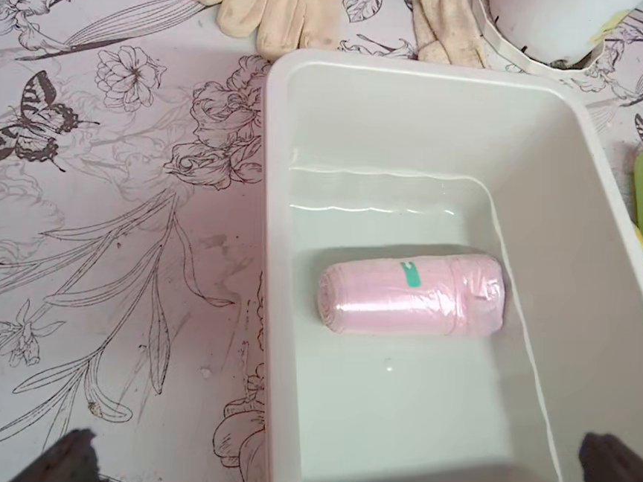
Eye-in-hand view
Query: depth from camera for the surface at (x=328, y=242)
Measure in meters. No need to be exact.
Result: roughly 0.39 m
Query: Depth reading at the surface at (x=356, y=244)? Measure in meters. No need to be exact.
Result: roughly 0.39 m
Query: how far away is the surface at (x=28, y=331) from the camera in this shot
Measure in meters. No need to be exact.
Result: roughly 0.33 m
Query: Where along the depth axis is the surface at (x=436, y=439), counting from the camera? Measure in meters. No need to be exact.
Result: roughly 0.36 m
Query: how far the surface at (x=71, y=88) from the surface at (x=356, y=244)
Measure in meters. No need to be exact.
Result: roughly 0.25 m
